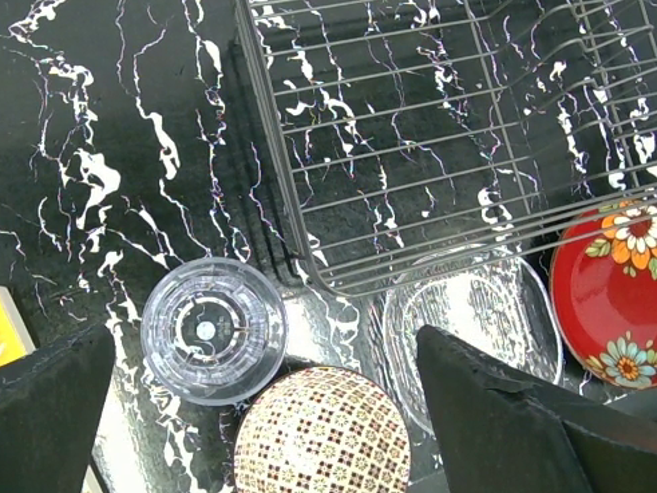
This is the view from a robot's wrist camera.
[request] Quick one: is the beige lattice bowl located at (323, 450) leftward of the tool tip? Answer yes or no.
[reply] no
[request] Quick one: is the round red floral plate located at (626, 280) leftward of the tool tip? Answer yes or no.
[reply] no
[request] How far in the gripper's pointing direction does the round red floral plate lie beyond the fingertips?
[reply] Roughly 7.7 in.
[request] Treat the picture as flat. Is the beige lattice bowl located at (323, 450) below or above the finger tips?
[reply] Below.
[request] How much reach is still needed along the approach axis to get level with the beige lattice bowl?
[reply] Roughly 1.5 in.
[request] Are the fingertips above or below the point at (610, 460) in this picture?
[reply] Above.
